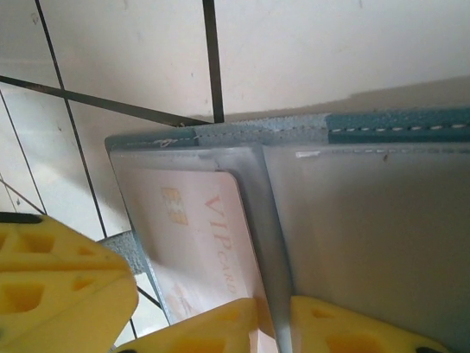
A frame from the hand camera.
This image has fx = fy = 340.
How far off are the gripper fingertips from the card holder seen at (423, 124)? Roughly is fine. 0.06 m
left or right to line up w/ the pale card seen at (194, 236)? left
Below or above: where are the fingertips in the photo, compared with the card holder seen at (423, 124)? below
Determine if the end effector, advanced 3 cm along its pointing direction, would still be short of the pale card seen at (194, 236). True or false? false
